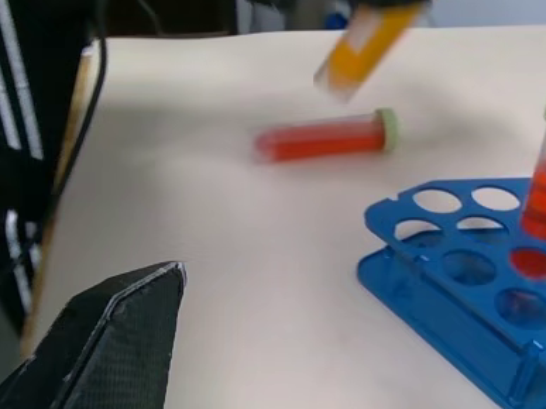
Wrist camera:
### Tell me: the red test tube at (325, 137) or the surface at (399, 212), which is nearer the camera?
The surface at (399, 212)

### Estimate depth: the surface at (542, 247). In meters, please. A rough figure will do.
Approx. 0.27m

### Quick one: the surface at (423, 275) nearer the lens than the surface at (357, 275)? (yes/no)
Yes

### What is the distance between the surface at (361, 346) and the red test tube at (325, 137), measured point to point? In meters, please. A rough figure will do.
Approx. 0.18m

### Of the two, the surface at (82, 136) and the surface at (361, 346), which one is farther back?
The surface at (82, 136)

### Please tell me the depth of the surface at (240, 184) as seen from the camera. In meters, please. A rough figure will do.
Approx. 0.40m

